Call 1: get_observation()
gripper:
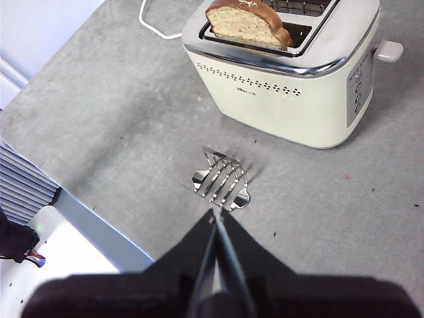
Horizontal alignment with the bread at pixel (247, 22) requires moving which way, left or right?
The bread at pixel (247, 22)? right.
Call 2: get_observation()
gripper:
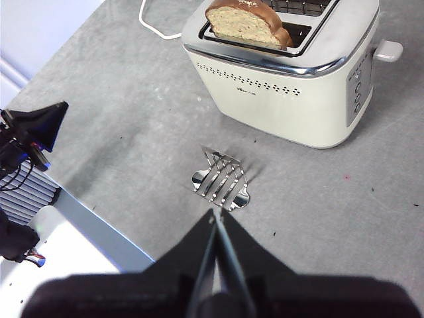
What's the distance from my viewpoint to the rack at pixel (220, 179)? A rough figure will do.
50 centimeters.
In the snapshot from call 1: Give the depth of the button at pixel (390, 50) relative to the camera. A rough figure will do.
Its depth is about 35 centimeters.
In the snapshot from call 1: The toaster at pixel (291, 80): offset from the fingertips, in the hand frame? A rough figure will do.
I'd say 8 centimeters to the right, 3 centimeters up and 24 centimeters forward.
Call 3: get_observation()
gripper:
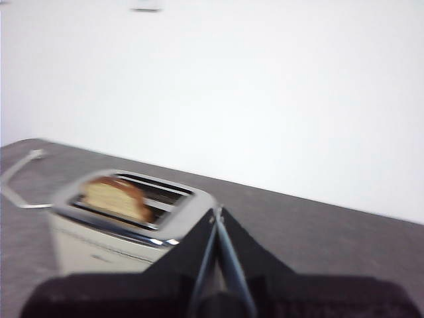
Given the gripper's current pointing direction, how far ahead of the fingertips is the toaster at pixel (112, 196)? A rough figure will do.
Still 27 centimeters.
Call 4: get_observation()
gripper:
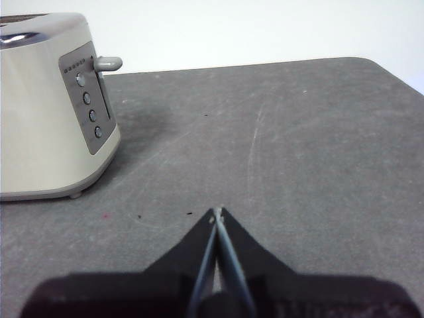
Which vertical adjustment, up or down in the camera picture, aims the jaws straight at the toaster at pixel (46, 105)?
The gripper should go up.
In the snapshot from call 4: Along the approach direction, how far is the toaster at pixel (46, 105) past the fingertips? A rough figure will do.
18 centimeters ahead.
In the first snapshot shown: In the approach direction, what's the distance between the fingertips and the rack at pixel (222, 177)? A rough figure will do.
Estimated 35 centimeters.
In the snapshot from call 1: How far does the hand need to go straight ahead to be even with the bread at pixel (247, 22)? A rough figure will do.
About 28 centimeters.
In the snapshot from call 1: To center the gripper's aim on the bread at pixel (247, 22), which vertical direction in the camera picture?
Up, toward the bread at pixel (247, 22).
